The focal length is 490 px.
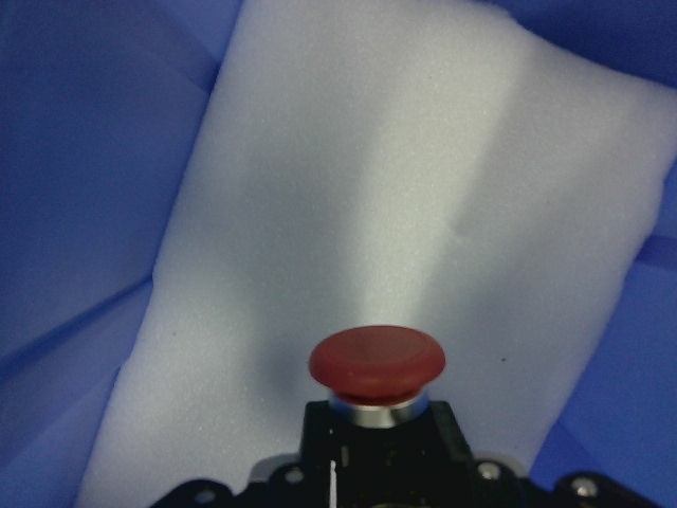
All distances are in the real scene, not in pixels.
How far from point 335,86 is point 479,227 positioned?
81 millimetres

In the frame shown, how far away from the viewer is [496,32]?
0.189 meters

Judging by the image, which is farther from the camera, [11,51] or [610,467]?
[610,467]

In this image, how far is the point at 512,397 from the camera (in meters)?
0.212

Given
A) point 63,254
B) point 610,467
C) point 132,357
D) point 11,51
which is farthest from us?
point 132,357

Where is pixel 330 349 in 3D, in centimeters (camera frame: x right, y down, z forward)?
(-0.4, 3.1, 15.1)

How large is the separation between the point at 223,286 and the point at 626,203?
0.554 feet

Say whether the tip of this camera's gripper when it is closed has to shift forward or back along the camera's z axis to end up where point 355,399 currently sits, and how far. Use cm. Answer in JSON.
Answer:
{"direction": "back", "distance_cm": 1.8}

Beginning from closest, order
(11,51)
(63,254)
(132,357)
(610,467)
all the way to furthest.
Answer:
(11,51)
(63,254)
(610,467)
(132,357)

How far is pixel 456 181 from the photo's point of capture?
197 millimetres

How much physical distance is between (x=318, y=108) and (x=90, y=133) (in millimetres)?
95

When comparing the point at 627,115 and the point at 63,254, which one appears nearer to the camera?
the point at 63,254

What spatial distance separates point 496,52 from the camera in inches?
7.48

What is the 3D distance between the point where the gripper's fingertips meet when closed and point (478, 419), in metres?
0.072

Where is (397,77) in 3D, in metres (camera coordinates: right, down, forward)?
(0.020, -0.067, 0.190)

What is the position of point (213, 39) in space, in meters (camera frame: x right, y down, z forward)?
(-0.046, -0.073, 0.170)

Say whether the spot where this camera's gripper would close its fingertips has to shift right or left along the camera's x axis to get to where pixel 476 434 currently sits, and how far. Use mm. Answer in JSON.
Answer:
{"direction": "right", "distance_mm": 47}

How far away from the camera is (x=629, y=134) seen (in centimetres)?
19.6

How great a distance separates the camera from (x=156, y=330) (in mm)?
201

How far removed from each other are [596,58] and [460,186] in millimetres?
73

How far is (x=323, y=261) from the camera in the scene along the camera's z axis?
0.657 feet

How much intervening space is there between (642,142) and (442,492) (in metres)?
0.164

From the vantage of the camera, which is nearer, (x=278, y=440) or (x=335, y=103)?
(x=335, y=103)

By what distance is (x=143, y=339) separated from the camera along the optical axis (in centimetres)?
20.2

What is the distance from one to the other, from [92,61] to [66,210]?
3.6cm

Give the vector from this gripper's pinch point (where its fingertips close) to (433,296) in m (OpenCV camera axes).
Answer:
(0.026, -0.041, 0.045)

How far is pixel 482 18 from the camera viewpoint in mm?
188
